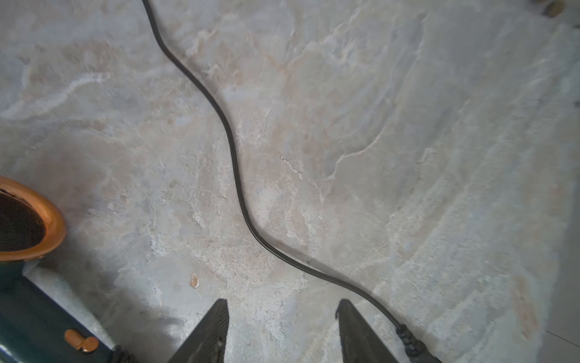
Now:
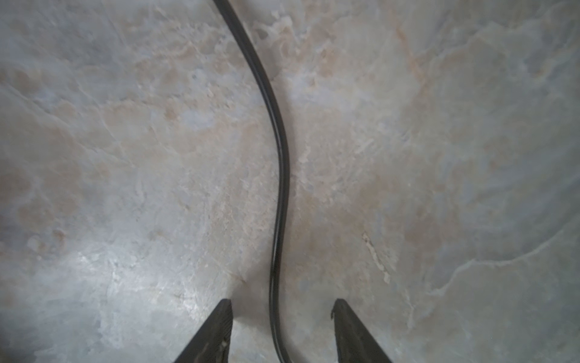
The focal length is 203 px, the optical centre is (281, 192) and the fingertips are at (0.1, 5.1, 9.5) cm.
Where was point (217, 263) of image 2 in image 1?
[208, 191]
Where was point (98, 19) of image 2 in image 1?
[129, 88]
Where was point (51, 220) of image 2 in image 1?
[118, 190]
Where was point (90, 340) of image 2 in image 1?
[147, 255]
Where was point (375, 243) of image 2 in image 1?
[288, 159]
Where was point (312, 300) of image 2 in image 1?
[264, 199]
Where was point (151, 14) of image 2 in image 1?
[153, 79]
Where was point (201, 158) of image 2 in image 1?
[189, 138]
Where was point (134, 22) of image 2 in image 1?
[146, 85]
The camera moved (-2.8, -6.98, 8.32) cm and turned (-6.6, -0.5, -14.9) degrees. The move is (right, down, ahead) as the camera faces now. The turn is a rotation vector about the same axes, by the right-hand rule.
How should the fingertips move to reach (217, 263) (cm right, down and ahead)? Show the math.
In image 1: (208, 191)
Lens distortion: small
Without the rotation = (208, 191) rotated by (6.6, 0.5, 14.9) degrees = (215, 149)
Disparity in y = 149 - 263 = -114 px
Pixels from centre = 149 - 192 = -43 px
Depth = (focal length · move down - pixels from centre · move ahead) / disparity = (203 · (-6.98) - (-43) · 8.32) / (-114) = (-1416.94 - (-357.76)) / (-114) = -1059.18 / (-114) = 9.3 cm
Right of the camera ≈ -2.9 cm
Down from the camera ≈ 3.0 cm
From the fingertips = (right, down, depth) - fingertips = (-2.9, 3.0, 9.3) - (0.1, 5.1, 9.5) = (-3.0, -2.1, -0.2) cm
Would the fingertips close on that exact spot? no
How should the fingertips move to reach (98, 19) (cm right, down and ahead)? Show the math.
In image 1: (129, 88)
Lens distortion: small
Without the rotation = (129, 88) rotated by (6.6, 0.5, 14.9) degrees = (157, 18)
Disparity in x = 157 - 98 = 59 px
Pixels from centre = 157 - 281 = -124 px
Depth = (focal length · move right - pixels from centre · move ahead) / disparity = (203 · (-2.8) - (-124) · 8.32) / 59 = (-568.4 - (-1031.68)) / 59 = 463.28 / 59 = 7.9 cm
Right of the camera ≈ -7.1 cm
Down from the camera ≈ -6.3 cm
From the fingertips = (right, down, depth) - fingertips = (-7.1, -6.3, 7.9) - (0.1, 5.1, 9.5) = (-7.2, -11.4, -1.6) cm
Would the fingertips close on that exact spot? no
